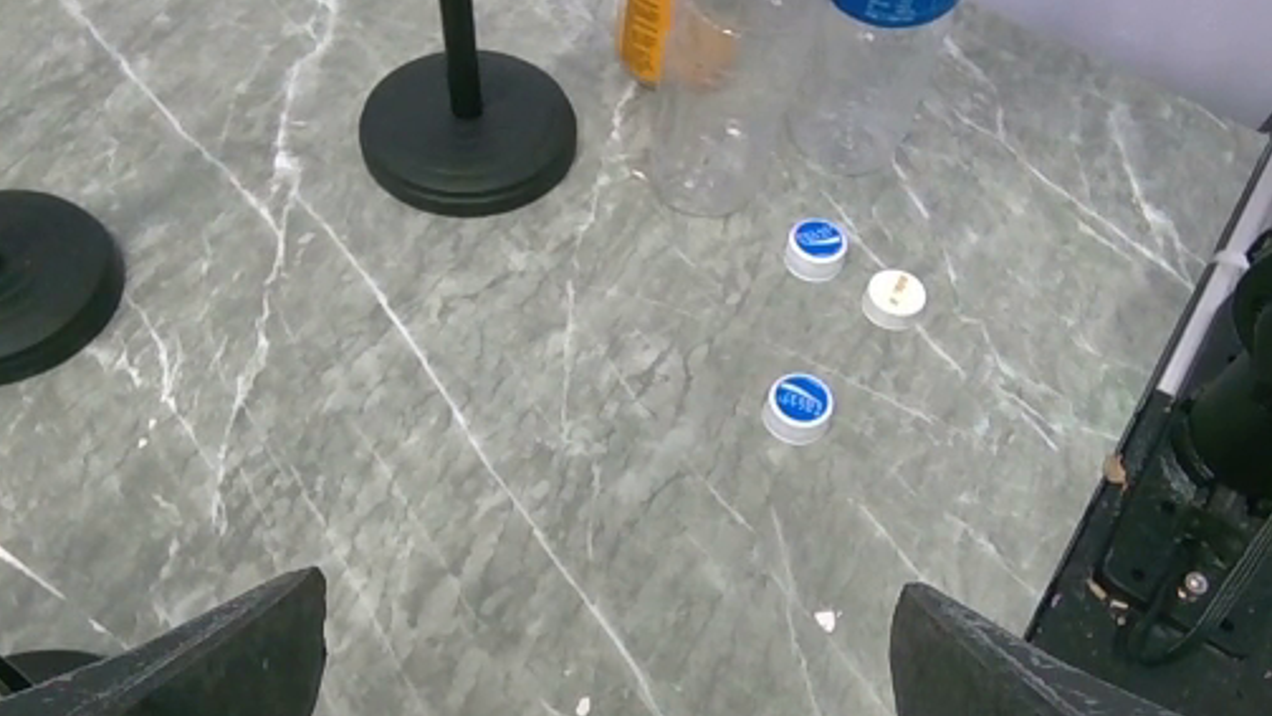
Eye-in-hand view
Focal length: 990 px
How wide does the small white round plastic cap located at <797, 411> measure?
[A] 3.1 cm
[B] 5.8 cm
A
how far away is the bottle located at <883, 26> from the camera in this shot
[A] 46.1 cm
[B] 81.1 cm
A
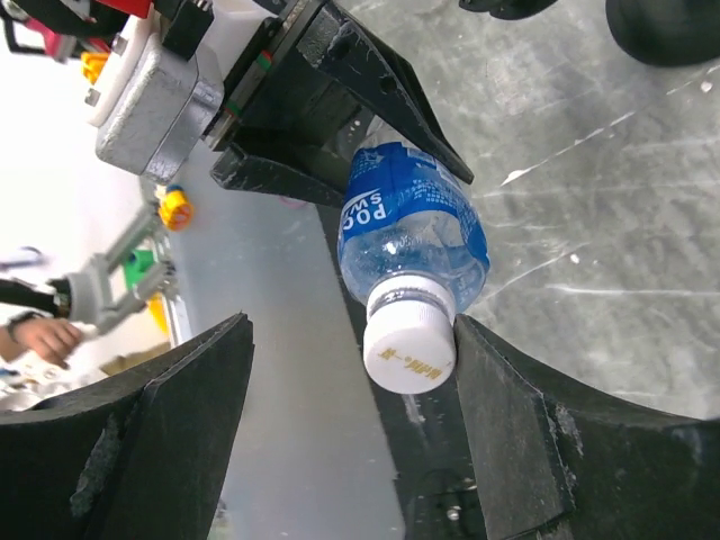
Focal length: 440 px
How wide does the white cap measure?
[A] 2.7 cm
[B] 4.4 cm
A
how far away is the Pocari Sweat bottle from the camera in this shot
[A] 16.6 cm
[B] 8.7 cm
A
